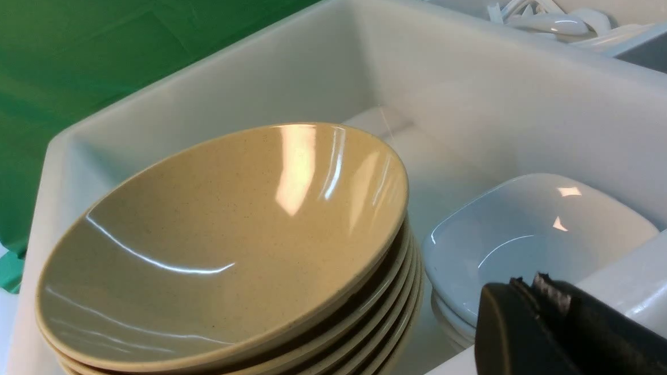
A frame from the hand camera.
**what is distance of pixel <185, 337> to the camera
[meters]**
0.322 m

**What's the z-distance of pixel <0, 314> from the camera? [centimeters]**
59.9 cm

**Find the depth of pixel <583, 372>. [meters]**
0.091 m

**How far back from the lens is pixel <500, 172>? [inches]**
19.1 in

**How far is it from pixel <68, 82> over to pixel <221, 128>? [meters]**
0.187 m

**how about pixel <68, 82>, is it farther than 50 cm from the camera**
yes

